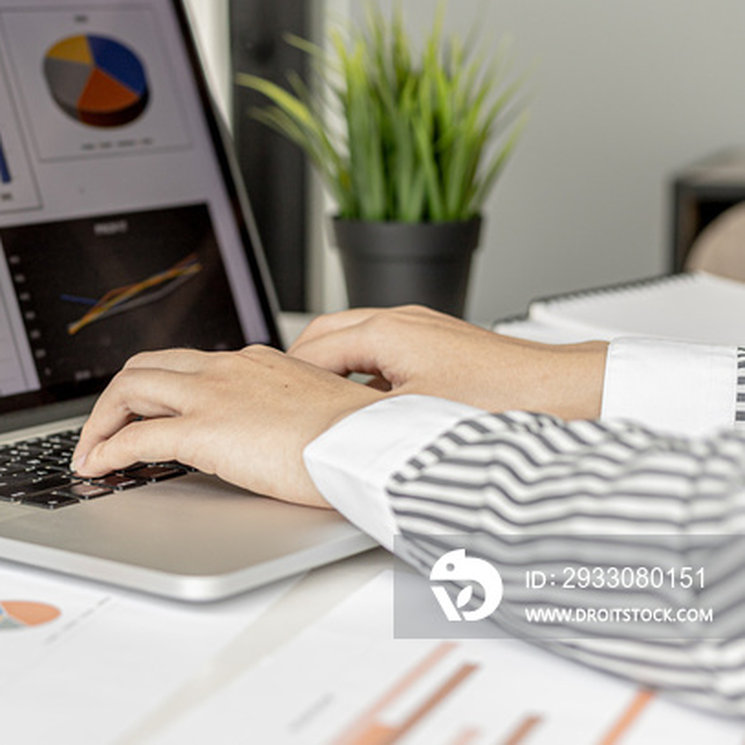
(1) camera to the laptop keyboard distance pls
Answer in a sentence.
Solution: From the lens, the laptop keyboard is about 100.6 cm away.
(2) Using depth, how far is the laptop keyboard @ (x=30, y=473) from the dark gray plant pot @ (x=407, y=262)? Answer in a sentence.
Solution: Measured point to point, the laptop keyboard @ (x=30, y=473) and the dark gray plant pot @ (x=407, y=262) are 41.4 cm apart.
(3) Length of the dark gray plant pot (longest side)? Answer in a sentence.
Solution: At its longest, the dark gray plant pot measures roughly 8.2 cm.
